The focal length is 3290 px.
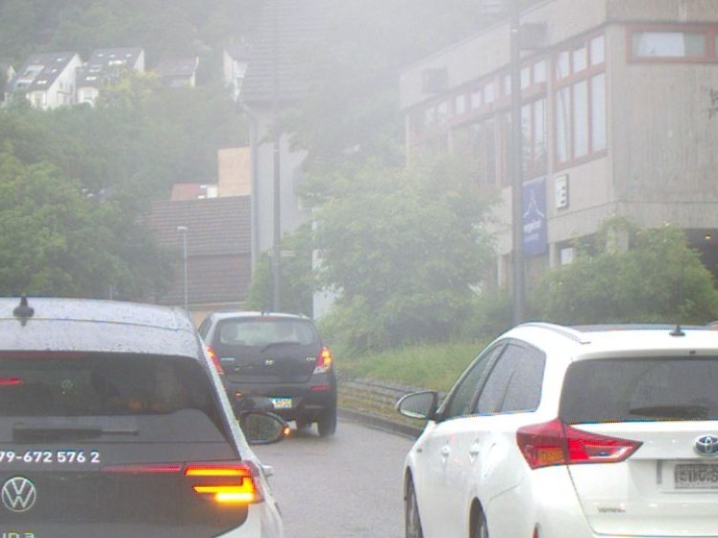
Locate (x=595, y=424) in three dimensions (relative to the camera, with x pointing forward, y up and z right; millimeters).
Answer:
(14123, -660, 1008)

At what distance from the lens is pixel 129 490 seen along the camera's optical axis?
33.1 ft

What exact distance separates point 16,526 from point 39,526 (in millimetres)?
72

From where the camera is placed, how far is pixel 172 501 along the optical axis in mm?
10120

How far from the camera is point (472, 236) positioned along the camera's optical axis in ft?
178

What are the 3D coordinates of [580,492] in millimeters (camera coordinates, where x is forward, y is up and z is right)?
(13955, -936, 933)

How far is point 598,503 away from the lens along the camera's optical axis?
1392cm

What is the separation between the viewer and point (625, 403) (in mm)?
14146

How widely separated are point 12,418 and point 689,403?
467 cm

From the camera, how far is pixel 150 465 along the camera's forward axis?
1011 centimetres

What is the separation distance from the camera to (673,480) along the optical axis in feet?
45.7

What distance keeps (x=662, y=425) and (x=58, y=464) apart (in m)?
4.45

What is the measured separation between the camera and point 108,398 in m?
10.1

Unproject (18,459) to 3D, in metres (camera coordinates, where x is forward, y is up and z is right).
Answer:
(10.01, -0.58, -1.04)

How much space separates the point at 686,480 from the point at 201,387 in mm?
3883

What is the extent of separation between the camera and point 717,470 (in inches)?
549
